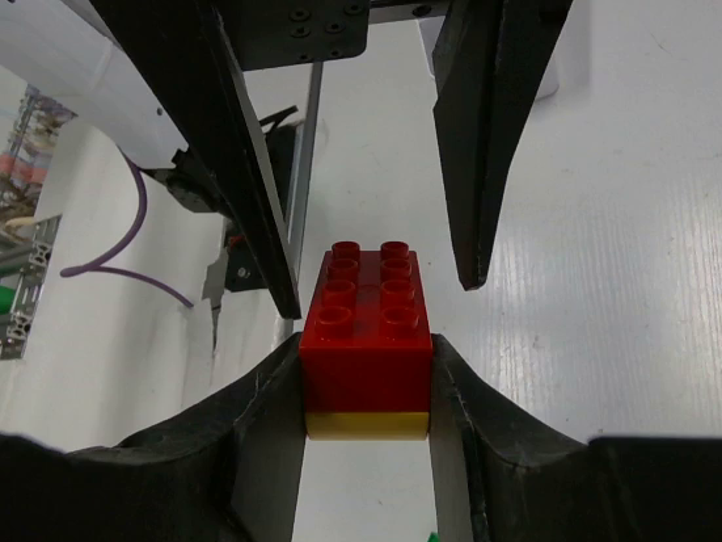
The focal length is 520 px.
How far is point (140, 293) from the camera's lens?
0.69 metres

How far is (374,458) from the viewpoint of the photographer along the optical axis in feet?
1.38

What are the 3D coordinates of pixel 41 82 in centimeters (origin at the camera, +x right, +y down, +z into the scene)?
(-22.7, -13.4, 37.7)

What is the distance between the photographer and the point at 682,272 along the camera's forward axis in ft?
1.12

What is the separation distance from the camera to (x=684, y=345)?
326mm

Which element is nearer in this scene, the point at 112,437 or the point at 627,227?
the point at 627,227

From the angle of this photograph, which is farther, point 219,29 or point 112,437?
point 112,437

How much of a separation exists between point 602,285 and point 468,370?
0.30m

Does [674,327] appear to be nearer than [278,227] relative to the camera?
No

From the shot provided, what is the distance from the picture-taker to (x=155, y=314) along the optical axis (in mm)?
657

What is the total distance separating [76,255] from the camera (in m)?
0.80

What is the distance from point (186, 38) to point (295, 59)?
65mm

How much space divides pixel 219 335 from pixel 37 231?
0.53 meters

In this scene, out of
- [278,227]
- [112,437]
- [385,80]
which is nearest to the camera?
[278,227]

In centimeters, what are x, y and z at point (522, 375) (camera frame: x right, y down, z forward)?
(12.1, 7.9, 37.8)

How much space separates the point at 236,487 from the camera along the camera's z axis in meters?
0.07

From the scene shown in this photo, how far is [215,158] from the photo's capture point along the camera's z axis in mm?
116

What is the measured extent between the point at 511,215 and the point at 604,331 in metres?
0.12

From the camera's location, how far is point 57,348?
0.75 metres

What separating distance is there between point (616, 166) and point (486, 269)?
0.30 metres

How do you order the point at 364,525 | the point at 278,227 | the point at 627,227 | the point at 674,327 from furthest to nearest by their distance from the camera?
the point at 364,525, the point at 627,227, the point at 674,327, the point at 278,227

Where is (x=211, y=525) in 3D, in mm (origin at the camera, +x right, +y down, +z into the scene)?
(-19, 33, 66)

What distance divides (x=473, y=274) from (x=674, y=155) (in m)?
0.31
